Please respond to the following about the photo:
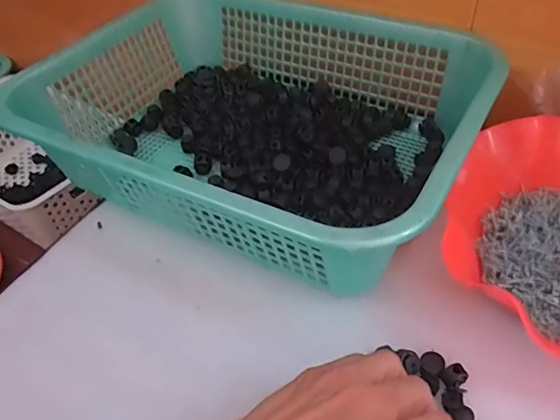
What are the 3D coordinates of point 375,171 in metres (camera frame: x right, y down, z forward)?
(0.088, -0.035, 0.460)

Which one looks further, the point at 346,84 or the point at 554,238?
the point at 346,84

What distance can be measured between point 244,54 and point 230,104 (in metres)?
0.09

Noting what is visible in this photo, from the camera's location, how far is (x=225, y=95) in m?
0.57

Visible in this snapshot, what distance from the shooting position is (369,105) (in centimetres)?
54.8

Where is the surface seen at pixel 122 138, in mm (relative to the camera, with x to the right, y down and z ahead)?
(-163, -75, 540)

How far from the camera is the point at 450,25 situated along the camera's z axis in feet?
1.60

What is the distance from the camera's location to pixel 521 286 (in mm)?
356

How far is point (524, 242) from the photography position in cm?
38.2

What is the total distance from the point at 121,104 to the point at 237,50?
0.15 m

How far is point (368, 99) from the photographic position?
0.55m

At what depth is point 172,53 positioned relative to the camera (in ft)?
1.99

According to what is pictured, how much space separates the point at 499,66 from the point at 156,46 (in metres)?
0.37

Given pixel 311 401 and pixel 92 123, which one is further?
pixel 92 123

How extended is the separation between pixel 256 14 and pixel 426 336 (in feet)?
1.34

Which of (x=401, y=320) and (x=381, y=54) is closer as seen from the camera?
(x=401, y=320)

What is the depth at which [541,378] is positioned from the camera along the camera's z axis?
327 millimetres

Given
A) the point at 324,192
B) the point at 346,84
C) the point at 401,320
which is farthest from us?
the point at 346,84

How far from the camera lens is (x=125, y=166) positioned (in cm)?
37.4

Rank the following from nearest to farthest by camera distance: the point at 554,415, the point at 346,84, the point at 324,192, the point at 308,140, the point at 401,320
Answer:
the point at 554,415 → the point at 401,320 → the point at 324,192 → the point at 308,140 → the point at 346,84

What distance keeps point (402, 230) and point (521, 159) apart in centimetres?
19.5

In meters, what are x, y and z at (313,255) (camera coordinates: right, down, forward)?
(0.023, 0.031, 0.350)

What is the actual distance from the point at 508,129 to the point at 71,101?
1.357ft
